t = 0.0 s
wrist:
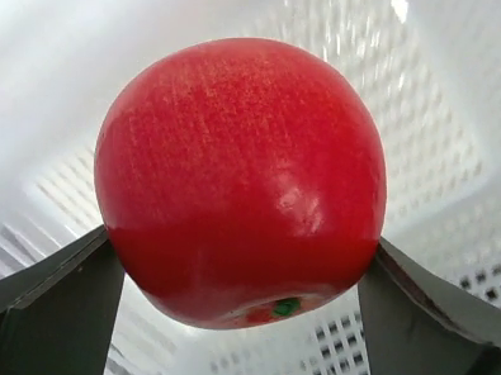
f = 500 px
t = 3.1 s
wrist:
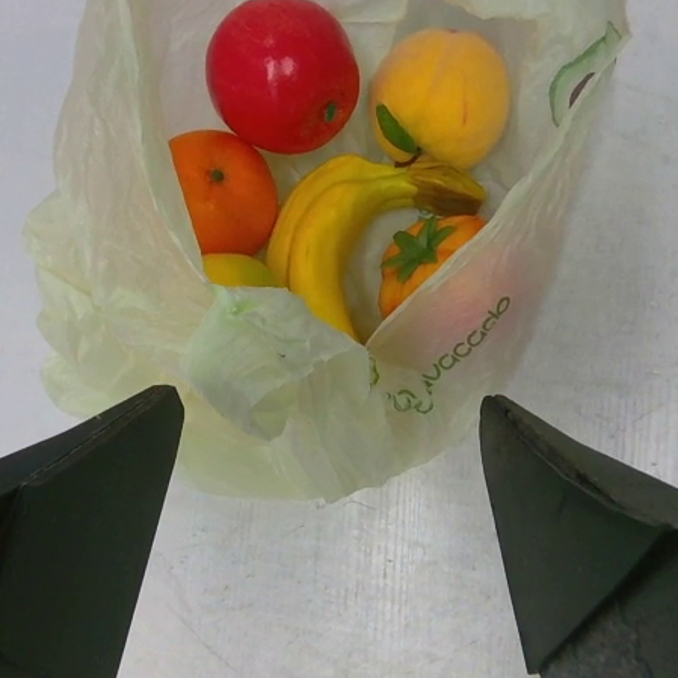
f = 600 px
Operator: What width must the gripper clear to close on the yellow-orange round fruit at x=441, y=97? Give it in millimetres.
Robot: 76
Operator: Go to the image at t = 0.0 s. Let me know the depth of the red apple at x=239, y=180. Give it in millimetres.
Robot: 100
